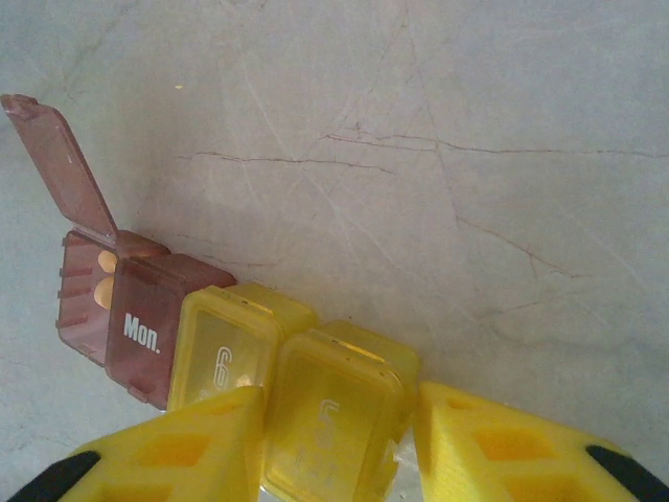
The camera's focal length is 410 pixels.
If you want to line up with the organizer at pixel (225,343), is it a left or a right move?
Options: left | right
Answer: left
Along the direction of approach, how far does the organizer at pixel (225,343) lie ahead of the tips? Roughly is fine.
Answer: 0.01 metres
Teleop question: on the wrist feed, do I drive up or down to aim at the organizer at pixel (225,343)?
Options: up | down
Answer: up
